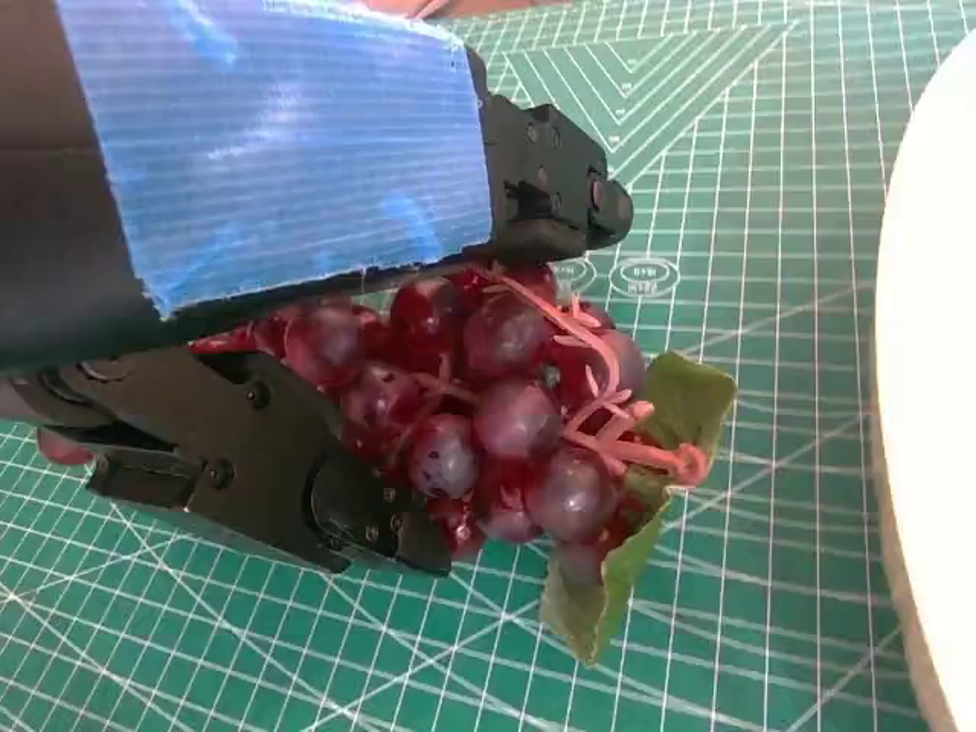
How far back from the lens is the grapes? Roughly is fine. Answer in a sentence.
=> The grapes has a depth from the camera of 11 cm.
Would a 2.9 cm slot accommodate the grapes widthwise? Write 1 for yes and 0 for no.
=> 1
